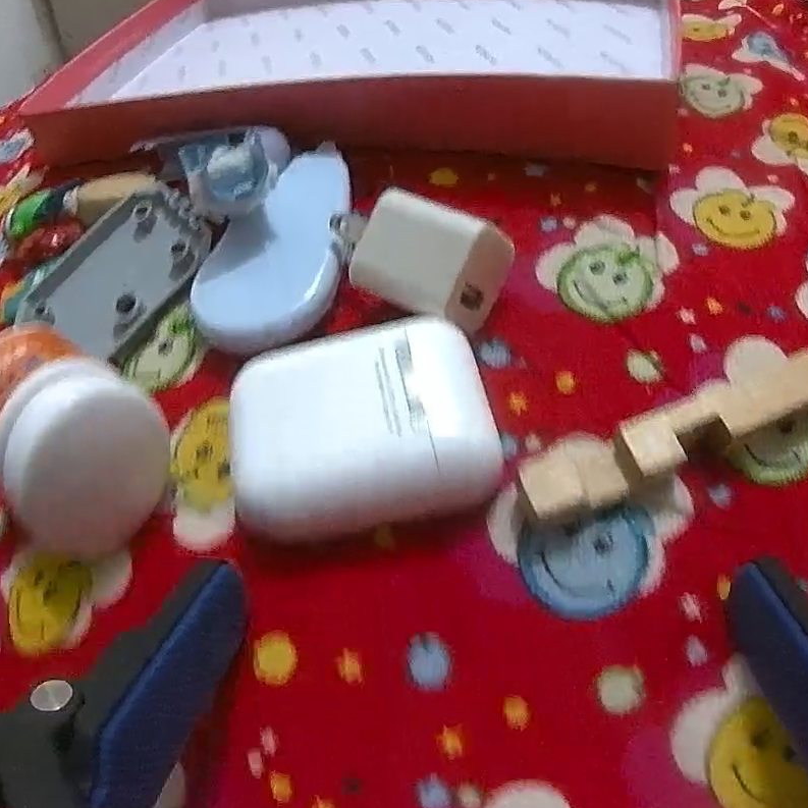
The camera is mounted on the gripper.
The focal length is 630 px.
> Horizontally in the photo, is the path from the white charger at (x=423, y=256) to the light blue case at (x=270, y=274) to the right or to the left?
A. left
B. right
A.
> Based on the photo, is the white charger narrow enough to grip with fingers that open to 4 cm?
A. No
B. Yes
B.
